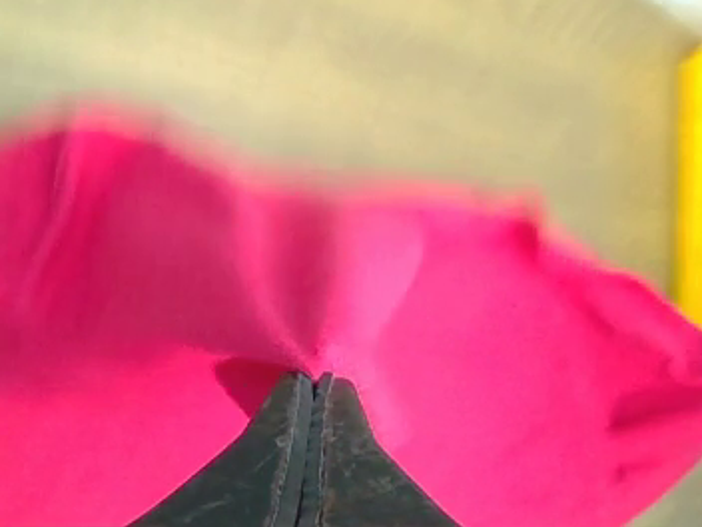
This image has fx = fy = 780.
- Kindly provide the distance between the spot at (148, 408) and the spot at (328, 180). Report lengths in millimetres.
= 153
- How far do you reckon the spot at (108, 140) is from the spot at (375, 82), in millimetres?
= 169
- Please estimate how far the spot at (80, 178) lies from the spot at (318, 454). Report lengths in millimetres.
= 217
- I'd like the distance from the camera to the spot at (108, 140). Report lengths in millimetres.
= 300
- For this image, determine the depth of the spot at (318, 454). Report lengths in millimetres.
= 101
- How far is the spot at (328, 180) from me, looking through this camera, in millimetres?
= 399
